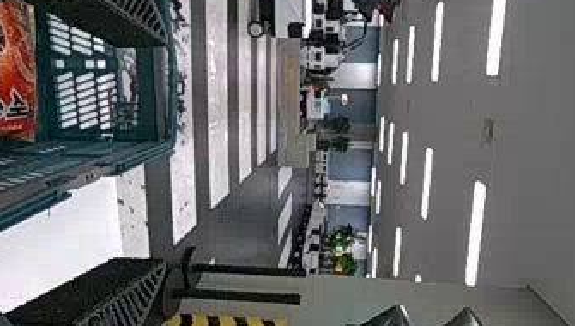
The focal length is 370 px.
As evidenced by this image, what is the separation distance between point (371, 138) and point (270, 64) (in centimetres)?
804.1

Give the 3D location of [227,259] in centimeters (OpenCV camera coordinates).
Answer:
(-61.6, 100.4, 392.1)

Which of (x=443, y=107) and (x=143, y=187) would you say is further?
(x=443, y=107)

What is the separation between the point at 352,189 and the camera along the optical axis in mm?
13260

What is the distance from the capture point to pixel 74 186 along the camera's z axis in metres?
0.30

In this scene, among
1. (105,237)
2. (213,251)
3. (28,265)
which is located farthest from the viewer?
(213,251)

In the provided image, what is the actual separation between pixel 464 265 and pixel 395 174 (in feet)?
16.72

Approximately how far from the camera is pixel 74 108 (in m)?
0.47

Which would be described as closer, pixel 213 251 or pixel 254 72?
pixel 213 251

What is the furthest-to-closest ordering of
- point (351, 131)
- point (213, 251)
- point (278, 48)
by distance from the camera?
point (351, 131), point (278, 48), point (213, 251)

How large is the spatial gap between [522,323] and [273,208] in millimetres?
4485

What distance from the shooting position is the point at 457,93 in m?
4.89

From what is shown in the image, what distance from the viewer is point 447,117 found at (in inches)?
209.19

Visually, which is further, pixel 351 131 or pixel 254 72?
pixel 351 131

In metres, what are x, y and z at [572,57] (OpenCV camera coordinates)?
(1.989, -0.738, 2.460)

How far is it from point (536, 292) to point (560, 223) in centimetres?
64.0

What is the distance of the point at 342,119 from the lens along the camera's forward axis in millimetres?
12990

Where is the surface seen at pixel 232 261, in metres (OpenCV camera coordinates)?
(-0.592, 1.075, 4.123)

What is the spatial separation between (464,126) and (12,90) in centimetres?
493.2

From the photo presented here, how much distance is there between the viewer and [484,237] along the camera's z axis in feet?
12.59

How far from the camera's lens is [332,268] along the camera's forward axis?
1048.0 cm

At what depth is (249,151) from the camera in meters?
4.64

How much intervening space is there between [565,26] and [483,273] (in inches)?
98.97
